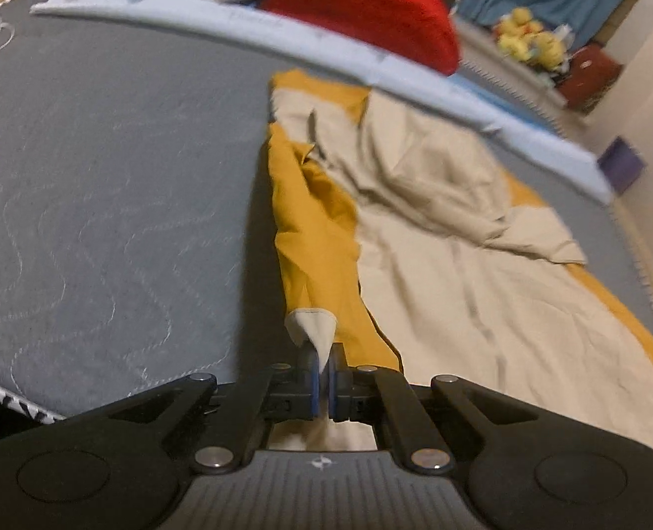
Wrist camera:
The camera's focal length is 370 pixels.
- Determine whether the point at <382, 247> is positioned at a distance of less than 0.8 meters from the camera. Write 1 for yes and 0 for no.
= 1
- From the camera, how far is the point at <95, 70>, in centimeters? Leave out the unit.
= 44.8
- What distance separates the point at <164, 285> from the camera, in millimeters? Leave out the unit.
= 317
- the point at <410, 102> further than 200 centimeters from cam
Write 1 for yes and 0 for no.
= 0
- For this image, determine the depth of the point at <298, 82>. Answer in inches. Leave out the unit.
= 23.0
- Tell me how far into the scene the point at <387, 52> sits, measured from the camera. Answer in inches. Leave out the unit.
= 34.3
